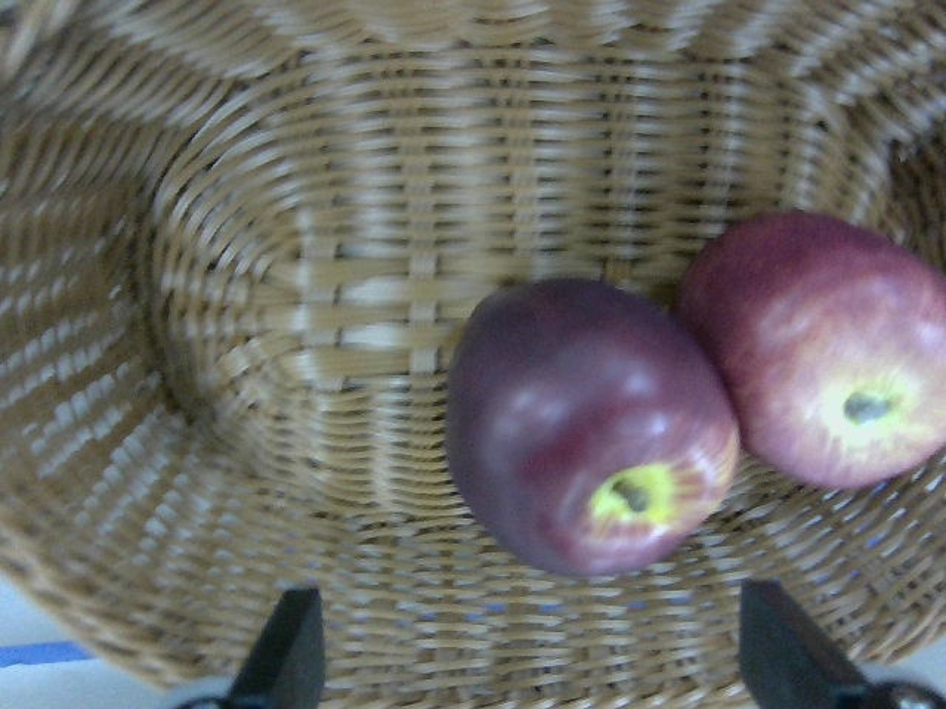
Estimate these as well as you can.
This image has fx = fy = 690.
**Question:** What's the minimum gripper opening that fits around the red apple located at (x=593, y=435)?
A. 7.5 cm B. 12.0 cm
**Answer:** A

**Question:** camera to the red apple located at (x=593, y=435) distance pls
A. 10.8 cm B. 4.9 cm C. 7.3 cm D. 16.0 cm
**Answer:** D

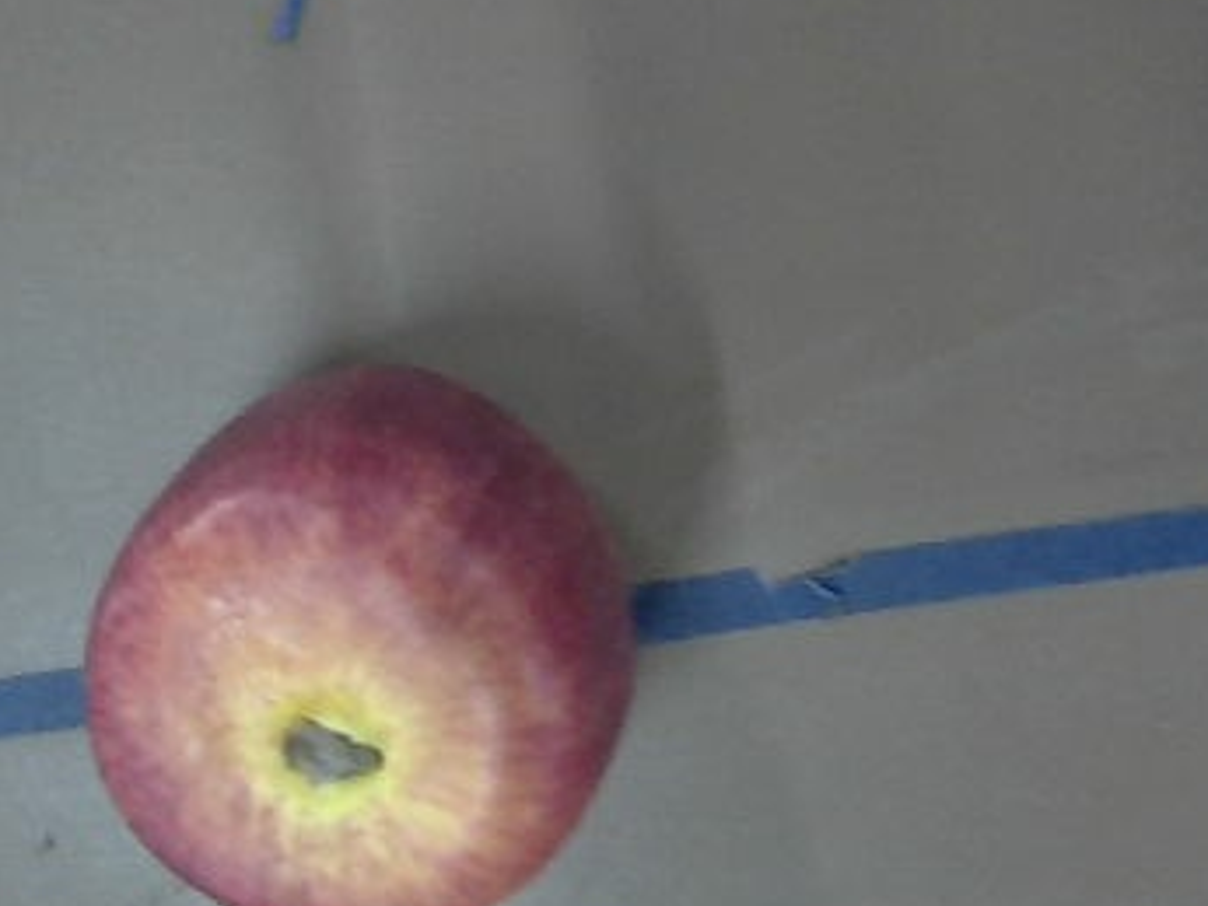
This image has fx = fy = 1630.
**Question:** camera to the red apple located at (x=365, y=634) distance pls
A. 9.3 cm B. 4.4 cm C. 42.1 cm D. 19.8 cm
**Answer:** D

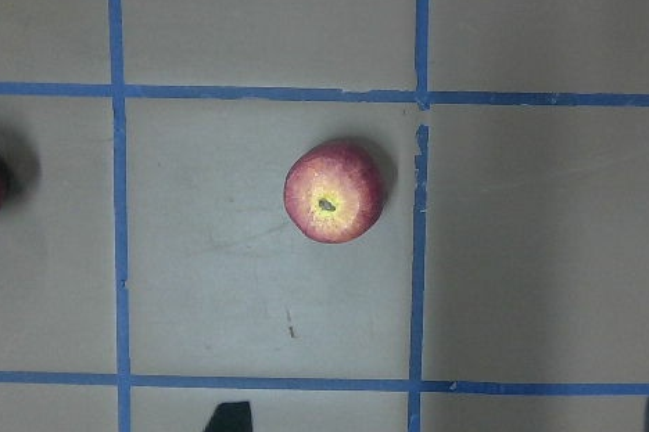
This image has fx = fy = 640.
**Question:** camera to the red apple located at (x=333, y=190) distance pls
A. 45.2 cm B. 74.4 cm
**Answer:** A

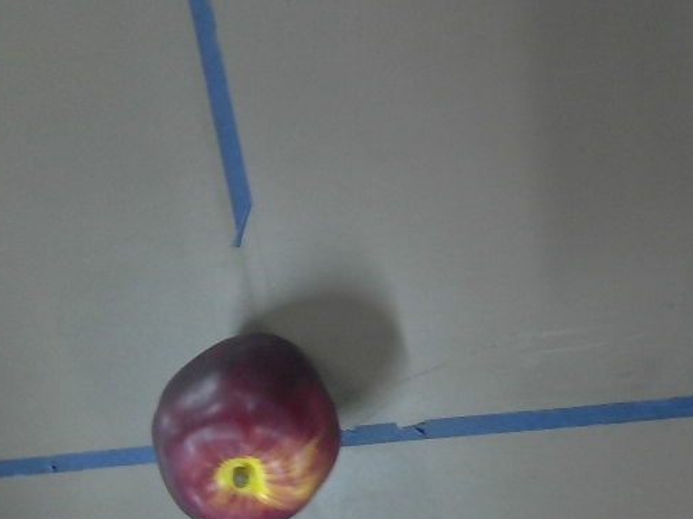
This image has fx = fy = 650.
**Question:** camera to the red apple located at (x=243, y=425) distance pls
A. 25.5 cm B. 41.2 cm
**Answer:** A

